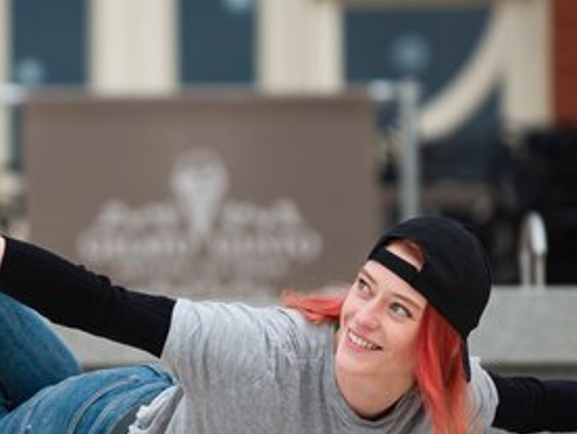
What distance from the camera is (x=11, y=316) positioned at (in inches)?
366

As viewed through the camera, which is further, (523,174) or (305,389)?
(523,174)

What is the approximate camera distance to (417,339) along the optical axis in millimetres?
8381

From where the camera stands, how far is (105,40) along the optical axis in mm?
24022

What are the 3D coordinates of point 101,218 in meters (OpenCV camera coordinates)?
(-0.74, 0.00, 16.05)

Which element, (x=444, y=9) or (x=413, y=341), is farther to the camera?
(x=444, y=9)

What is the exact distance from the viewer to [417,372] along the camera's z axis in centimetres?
839

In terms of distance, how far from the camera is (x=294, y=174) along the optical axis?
16.2 meters

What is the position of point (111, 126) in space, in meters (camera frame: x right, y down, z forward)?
(-0.71, -0.36, 16.18)

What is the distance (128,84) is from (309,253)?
26.1 ft

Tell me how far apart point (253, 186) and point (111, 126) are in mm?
614

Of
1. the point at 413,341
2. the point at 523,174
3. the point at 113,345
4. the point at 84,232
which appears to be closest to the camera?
the point at 413,341

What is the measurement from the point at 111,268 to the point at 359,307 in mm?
7672

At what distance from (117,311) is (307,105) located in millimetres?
8188

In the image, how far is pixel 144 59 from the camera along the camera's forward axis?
24.0 meters

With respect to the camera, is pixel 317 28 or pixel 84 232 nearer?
pixel 84 232

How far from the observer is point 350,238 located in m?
16.1

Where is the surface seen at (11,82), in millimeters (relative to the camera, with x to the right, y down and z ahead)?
(-1632, -792, 23926)

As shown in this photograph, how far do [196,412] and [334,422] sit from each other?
303mm

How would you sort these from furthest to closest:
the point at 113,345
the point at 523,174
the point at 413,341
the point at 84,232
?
the point at 523,174 > the point at 84,232 > the point at 113,345 > the point at 413,341

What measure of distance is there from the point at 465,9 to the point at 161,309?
1606 cm

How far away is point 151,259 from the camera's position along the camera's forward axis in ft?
53.2

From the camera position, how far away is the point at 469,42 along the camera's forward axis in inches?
955
